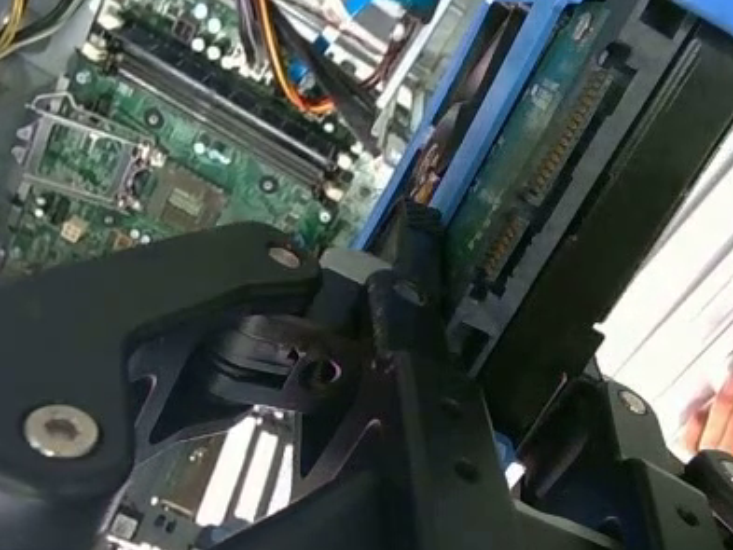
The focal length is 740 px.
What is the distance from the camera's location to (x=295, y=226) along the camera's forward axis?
0.469 m

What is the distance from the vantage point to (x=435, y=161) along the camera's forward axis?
17.6 centimetres

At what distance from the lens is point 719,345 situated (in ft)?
1.655

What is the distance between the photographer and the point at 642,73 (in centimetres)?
10.5

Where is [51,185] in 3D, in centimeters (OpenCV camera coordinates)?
(-18.6, -5.3, 46.0)

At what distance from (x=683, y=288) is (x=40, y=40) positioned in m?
0.420

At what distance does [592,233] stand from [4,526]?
86 millimetres

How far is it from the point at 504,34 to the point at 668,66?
0.068 metres

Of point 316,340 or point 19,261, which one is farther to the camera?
point 19,261

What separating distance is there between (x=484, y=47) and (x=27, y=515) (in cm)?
14.7

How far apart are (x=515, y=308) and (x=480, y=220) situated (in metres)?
0.020

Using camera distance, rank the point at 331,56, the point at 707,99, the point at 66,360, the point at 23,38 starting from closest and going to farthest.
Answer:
the point at 66,360 < the point at 707,99 < the point at 331,56 < the point at 23,38

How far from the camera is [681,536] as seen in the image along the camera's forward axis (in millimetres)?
83

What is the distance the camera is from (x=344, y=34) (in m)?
0.368

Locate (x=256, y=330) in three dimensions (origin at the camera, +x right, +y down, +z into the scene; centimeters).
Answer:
(-1.5, 0.8, 10.7)

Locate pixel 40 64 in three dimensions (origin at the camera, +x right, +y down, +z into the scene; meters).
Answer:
(-0.187, -0.121, 0.450)

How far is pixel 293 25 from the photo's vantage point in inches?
14.81

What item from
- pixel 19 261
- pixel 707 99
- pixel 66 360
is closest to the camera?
pixel 66 360

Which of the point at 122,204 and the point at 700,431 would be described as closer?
the point at 122,204

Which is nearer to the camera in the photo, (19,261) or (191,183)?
(191,183)

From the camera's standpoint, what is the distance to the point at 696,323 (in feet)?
1.636

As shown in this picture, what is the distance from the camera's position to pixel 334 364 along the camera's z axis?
0.368ft

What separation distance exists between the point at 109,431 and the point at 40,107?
40.6 centimetres
